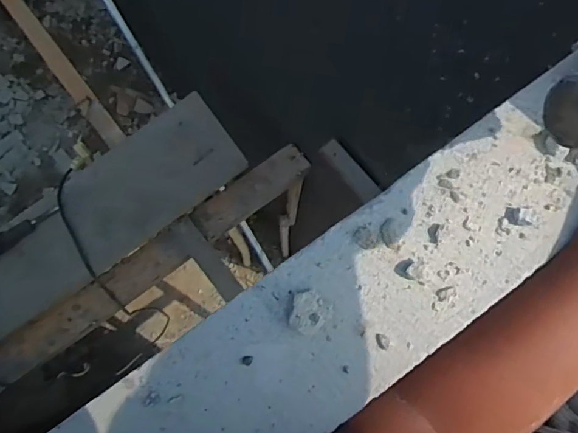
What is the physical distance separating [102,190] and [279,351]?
1.269m

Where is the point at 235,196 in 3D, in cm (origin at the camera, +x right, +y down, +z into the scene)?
(-16.9, -6.5, 152.0)

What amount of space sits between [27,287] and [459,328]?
1.352 m

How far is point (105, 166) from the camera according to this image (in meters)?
1.439

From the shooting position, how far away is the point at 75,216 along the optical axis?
1.418 meters

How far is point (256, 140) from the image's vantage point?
1.507 meters

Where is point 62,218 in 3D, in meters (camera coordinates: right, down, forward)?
(-0.667, 0.006, 1.400)

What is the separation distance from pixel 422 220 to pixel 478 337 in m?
0.081

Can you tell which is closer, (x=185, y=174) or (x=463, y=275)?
(x=463, y=275)

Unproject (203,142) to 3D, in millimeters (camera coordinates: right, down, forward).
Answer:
(-261, -225, 1453)

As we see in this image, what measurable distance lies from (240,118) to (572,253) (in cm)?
122.5

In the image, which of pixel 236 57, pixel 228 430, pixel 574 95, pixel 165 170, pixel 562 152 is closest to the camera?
pixel 574 95

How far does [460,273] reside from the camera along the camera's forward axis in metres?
0.325

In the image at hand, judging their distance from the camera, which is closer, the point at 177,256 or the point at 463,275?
the point at 463,275

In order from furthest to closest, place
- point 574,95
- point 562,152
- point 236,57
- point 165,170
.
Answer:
point 165,170 → point 236,57 → point 562,152 → point 574,95

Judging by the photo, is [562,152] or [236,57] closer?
[562,152]

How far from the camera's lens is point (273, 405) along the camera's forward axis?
1.003 feet

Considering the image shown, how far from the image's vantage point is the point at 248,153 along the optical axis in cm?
150.5

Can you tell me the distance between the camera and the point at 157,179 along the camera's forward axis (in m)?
1.461

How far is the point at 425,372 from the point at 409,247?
0.259ft

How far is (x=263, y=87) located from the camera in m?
1.436

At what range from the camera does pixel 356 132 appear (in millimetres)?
1280

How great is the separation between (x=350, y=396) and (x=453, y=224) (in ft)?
0.424
